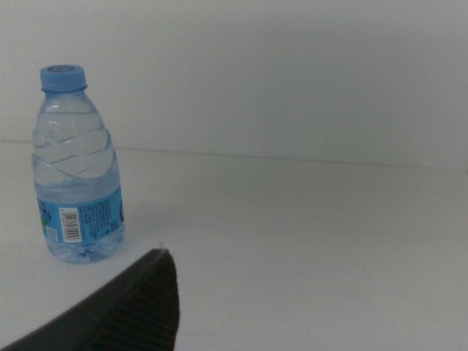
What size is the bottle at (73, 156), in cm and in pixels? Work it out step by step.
Real size ≈ 16.6 cm
Endpoints: (63, 64), (86, 261)
Apparent size = sqrt((86 - 63)^2 + (261 - 64)^2) = 198 px
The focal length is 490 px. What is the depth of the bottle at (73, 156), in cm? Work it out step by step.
Distance = focal length * real size / apparent size = 490 * 16.6 / 198 = 41.1 cm
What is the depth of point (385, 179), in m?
0.621
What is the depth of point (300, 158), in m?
0.658
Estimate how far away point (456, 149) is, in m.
0.647
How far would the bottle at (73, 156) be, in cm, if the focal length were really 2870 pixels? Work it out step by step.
Distance = focal length * real size / apparent size = 2870 * 16.6 / 198 = 240.6 cm
